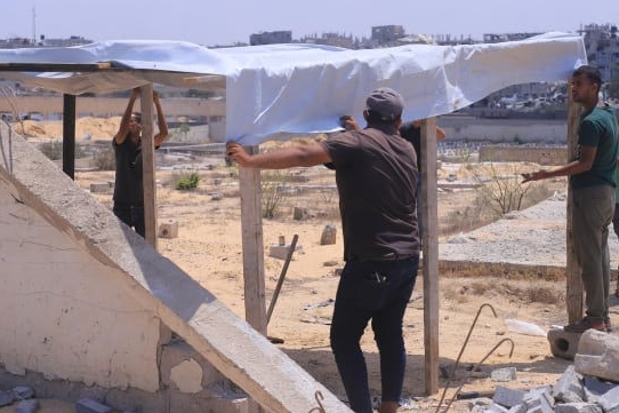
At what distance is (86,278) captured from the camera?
5719mm

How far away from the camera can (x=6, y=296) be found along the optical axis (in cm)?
597

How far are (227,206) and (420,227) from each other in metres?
12.5

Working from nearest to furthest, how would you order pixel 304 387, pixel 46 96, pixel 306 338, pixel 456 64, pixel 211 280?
pixel 304 387 → pixel 456 64 → pixel 306 338 → pixel 211 280 → pixel 46 96

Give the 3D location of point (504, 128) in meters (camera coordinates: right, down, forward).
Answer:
(9.39, -3.74, 50.41)

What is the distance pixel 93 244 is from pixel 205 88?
4.92 feet

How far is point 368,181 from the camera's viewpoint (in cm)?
529

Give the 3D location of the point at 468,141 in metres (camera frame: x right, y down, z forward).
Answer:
(7.50, -3.06, 49.27)

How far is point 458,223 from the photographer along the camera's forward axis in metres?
15.6

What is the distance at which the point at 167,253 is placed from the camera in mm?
13034

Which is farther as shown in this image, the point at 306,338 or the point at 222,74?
the point at 306,338

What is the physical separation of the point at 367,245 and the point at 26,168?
1900mm

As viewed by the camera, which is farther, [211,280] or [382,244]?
[211,280]

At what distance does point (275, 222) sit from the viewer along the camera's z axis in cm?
1673

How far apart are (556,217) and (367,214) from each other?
33.0 ft

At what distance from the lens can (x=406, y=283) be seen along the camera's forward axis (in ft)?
18.0

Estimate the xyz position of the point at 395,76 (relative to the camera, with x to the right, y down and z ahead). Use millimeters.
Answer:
(537, -810, 6507)

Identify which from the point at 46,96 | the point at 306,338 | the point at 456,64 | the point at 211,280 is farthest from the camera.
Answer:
the point at 46,96

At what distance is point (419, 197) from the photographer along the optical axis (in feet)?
22.9

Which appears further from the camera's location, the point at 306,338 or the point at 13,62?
the point at 306,338

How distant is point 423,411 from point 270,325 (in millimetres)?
2805

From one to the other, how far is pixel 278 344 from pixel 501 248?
4.39 metres

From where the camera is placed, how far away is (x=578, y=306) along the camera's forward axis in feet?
25.3
